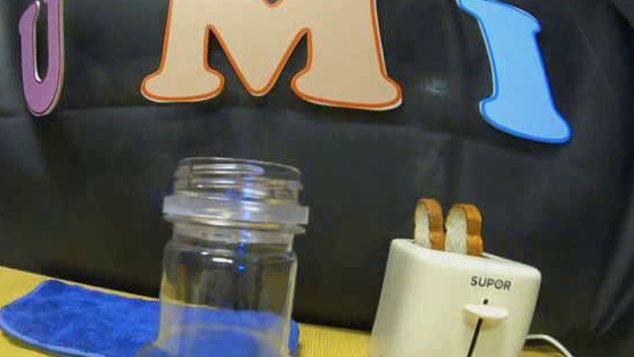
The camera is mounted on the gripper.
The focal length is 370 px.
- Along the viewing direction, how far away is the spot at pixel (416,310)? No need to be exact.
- About 26 cm.
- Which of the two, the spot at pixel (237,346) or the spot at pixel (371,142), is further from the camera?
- The spot at pixel (371,142).
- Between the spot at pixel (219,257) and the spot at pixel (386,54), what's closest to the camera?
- The spot at pixel (219,257).
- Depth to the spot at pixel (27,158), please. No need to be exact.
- About 54 cm.
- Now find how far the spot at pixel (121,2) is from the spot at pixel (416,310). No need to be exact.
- About 71 cm.
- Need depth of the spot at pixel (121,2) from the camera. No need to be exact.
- About 54 cm.
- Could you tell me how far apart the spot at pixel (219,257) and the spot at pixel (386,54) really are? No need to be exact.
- About 50 cm.
